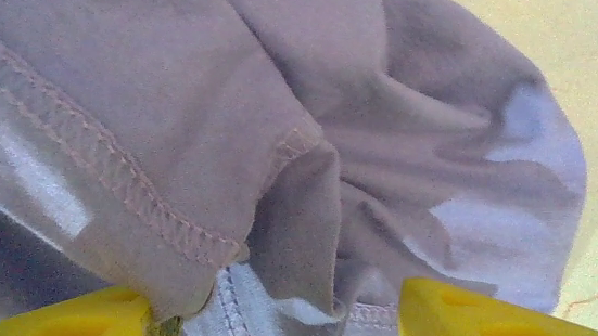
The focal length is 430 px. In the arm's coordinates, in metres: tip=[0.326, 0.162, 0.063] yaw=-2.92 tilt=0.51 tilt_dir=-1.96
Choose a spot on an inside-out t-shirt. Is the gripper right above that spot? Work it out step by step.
Inside-out t-shirt: at (157, 47)
Spot straight below the gripper: (272, 273)
Offset right in the picture ~ -0.028 m
Offset up in the picture ~ 0.053 m
Picture right, in the arm's axes = (cos(yaw), sin(yaw)) = (cos(-2.92), sin(-2.92)) = (-0.976, -0.220)
Picture up, in the arm's axes = (-sin(yaw), cos(yaw)) = (0.220, -0.976)
Move = offset right * picture right + offset up * picture up = -0.028 * (-0.976, -0.220) + 0.053 * (0.220, -0.976) = (0.039, -0.046) m
Target = tip + move = (0.326, 0.162) + (0.039, -0.046) = (0.365, 0.116) m
Length of the move = sqrt(0.039**2 + (-0.046)**2) = 0.060 m
Lined up (within 0.02 m)? 0.060 >= 0.02, so no
